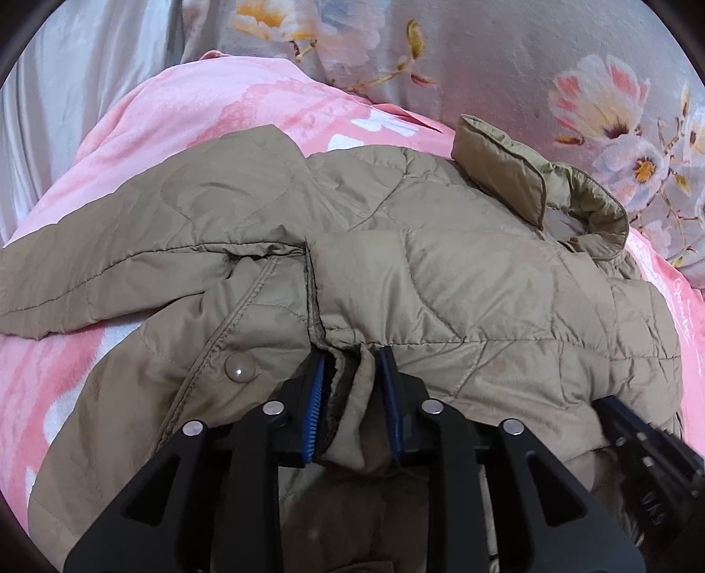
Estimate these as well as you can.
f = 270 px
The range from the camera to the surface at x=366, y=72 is 36 centimeters.
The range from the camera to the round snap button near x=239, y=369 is 9 centimeters.
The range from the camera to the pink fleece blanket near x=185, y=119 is 24 centimeters.
